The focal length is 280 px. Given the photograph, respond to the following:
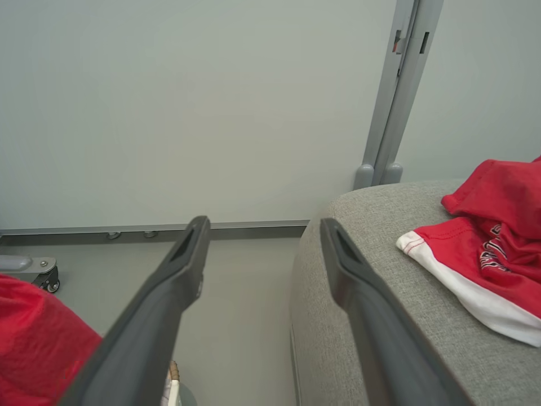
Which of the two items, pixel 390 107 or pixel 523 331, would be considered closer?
pixel 523 331

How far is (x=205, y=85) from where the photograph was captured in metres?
0.509

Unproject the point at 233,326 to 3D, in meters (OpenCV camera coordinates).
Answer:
(-0.077, 0.253, 0.561)

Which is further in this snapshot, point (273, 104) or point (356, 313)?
point (273, 104)

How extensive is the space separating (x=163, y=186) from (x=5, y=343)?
1.521 feet

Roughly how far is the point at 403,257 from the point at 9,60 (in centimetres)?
68.9

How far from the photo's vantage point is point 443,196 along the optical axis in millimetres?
329

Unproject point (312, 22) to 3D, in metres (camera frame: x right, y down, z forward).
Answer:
(0.071, -0.306, 0.465)

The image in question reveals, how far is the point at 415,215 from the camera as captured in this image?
0.306m

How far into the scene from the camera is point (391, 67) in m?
0.521

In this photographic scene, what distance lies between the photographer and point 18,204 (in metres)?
0.625

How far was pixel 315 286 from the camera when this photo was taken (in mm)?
309

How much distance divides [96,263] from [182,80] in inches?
20.32

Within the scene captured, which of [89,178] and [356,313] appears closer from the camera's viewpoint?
[356,313]

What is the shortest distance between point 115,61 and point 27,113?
221mm

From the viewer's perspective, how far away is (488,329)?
19.9 centimetres

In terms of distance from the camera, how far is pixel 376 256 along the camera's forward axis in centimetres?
27.5
